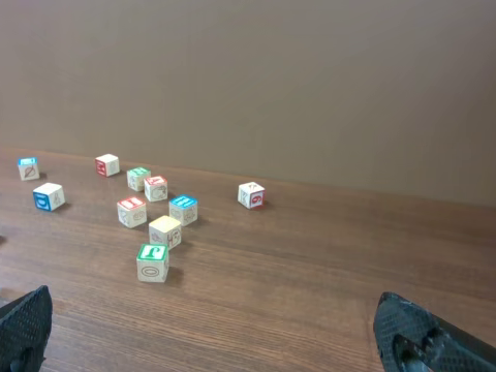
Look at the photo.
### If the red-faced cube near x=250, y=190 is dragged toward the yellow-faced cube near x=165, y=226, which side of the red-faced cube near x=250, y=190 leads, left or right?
left

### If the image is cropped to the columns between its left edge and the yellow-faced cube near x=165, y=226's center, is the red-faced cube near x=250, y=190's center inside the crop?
no

